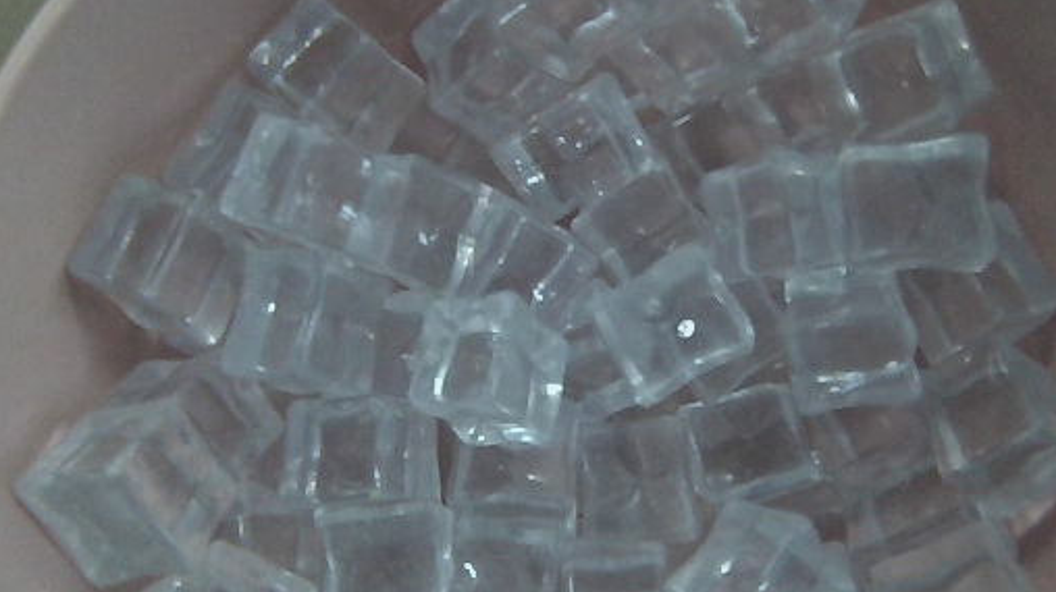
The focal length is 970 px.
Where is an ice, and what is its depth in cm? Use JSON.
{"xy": [317, 61], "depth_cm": 18.5}
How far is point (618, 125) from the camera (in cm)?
19.5
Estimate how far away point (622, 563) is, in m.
0.186
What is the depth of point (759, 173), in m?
0.190
